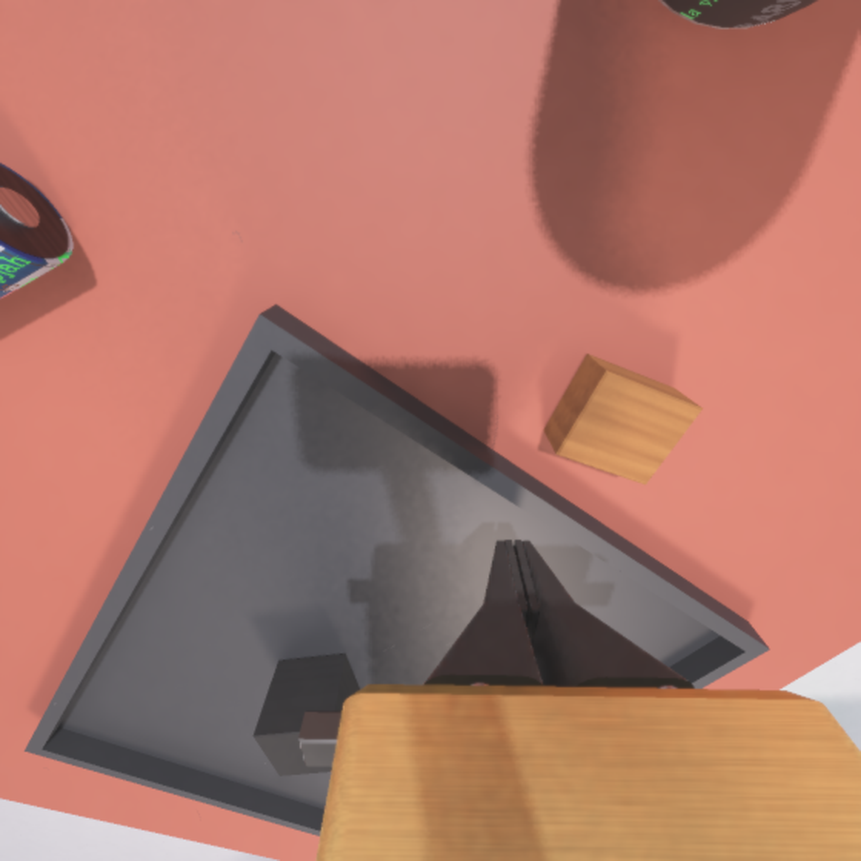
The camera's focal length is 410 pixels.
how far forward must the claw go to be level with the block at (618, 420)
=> 0.9 centimetres
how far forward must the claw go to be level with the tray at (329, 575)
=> 2.0 centimetres
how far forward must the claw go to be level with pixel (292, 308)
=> 2.6 centimetres
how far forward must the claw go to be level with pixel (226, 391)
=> 1.2 centimetres
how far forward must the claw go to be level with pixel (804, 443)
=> 2.6 centimetres
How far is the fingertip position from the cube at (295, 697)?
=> 11.7 centimetres
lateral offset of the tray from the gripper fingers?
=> 6.7 centimetres to the left
